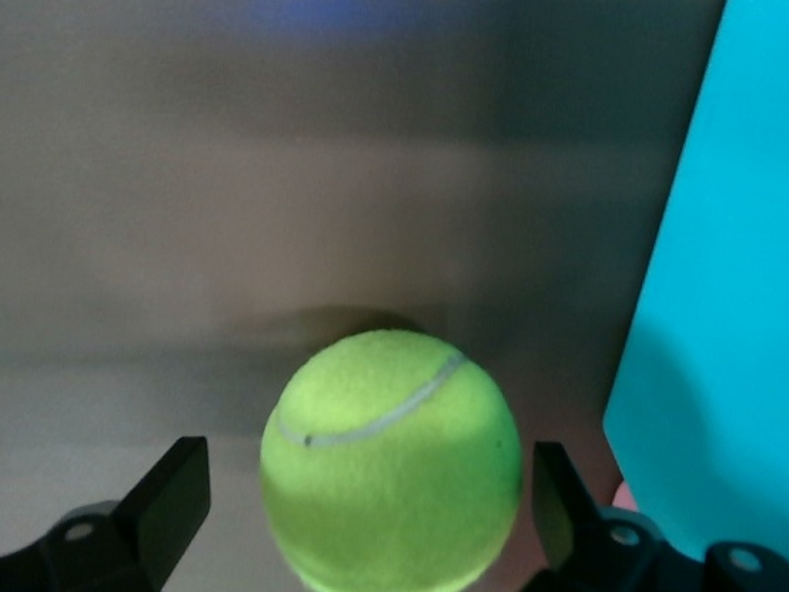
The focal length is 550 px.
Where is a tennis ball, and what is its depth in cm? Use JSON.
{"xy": [390, 470], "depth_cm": 12.2}
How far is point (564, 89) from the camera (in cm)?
13.3
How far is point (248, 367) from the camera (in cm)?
16.1
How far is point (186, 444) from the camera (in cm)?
14.1
